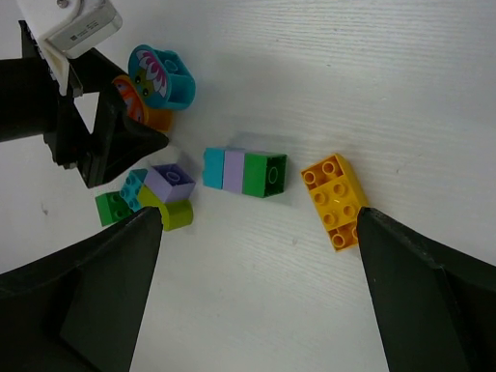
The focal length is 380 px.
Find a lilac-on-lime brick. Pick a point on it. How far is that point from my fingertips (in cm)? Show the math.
Where the fingertips would meet: pixel (257, 215), depth ~ 14.9 cm
Lilac-on-lime brick: pixel (171, 185), depth ~ 33.2 cm
Forward = object depth - fingertip depth = 33.2 - 14.9 = 18.3 cm
Right of the fingertips ~ -7.5 cm
Down from the fingertips ~ 0.0 cm
Total distance = sqrt(forward**2 + right**2 + down**2) = sqrt(18.3**2 + (-7.5)**2 + 0.0**2) = 19.8 cm
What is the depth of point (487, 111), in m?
0.227
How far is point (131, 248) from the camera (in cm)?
11.8
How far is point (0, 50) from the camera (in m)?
0.531
